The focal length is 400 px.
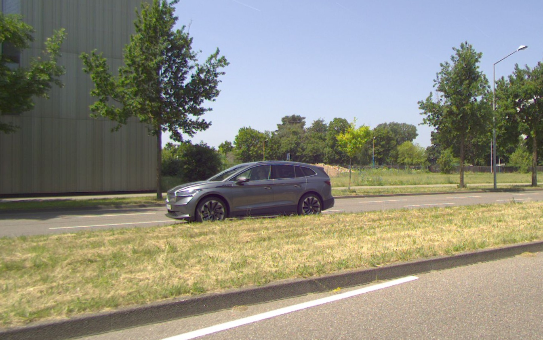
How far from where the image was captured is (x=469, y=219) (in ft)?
27.4

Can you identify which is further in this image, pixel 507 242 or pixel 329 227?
pixel 329 227

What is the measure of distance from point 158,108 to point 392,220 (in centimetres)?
1357

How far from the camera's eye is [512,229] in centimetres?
693

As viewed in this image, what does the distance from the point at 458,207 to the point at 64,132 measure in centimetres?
2132

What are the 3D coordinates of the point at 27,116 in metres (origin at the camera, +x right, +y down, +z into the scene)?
(-12.88, -2.76, 22.86)

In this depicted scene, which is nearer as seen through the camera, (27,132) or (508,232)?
(508,232)

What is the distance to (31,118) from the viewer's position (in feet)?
75.2

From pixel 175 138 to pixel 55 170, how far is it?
8.63 meters

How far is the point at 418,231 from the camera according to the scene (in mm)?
7157

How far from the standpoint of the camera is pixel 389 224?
8014mm

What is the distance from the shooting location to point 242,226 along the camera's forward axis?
307 inches

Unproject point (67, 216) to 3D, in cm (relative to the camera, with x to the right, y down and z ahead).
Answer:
(-605, 133, 1278)

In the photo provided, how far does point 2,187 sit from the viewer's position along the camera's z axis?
22466mm

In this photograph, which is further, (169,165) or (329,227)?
(169,165)

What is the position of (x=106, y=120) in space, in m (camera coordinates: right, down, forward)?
(-9.48, -2.79, 24.44)

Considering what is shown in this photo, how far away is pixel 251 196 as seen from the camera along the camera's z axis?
10.3 m

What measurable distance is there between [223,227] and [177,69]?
1413 centimetres

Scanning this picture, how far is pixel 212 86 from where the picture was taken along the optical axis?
19.1m

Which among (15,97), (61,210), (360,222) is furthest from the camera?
(15,97)

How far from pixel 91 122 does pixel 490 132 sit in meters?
27.0

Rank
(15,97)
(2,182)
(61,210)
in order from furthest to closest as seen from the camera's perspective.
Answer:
(2,182)
(15,97)
(61,210)

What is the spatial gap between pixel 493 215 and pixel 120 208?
486 inches
